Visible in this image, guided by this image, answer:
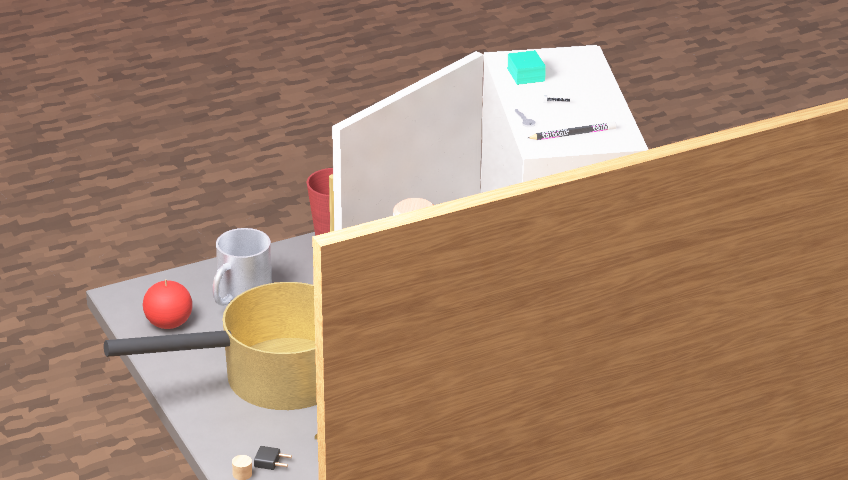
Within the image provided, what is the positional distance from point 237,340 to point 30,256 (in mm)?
1744

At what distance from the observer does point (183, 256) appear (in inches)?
178.39

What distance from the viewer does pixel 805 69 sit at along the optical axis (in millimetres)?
5235

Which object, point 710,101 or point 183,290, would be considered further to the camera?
point 710,101

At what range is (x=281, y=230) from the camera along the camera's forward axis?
461.8cm

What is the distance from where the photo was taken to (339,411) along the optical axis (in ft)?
7.478

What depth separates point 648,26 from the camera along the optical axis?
5.418m

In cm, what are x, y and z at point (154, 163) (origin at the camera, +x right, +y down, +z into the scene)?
(-60.2, -17.1, 484.6)

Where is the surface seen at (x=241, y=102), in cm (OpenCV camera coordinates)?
(-42.7, -32.2, 508.1)

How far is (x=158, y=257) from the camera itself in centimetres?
452.7

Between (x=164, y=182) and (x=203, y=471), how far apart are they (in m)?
2.040

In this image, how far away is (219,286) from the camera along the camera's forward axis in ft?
10.017

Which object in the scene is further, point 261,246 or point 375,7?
point 375,7

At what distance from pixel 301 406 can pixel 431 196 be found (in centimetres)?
40.7

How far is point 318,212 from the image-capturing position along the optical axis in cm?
320.2

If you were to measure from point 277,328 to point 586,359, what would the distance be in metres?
0.736

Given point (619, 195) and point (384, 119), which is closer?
point (619, 195)
